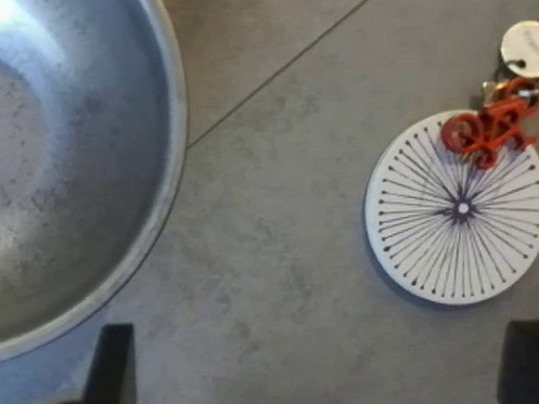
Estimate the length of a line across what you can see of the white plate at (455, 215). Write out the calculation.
Real size ≈ 10.0 cm
Edges: (375, 169), (537, 254)
Size in pixels = √((537 − 375)² + (254 − 169)²) = 183 px
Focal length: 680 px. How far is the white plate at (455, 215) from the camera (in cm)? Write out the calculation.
Depth = focal length × real size / size in pixels = 680 × 10.0 / 183 = 37.2 cm
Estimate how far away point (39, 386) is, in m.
0.349
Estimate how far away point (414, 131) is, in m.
0.356
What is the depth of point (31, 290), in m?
0.315
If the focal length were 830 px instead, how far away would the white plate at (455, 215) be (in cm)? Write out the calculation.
Depth = focal length × real size / size in pixels = 830 × 10.0 / 183 = 45.4 cm
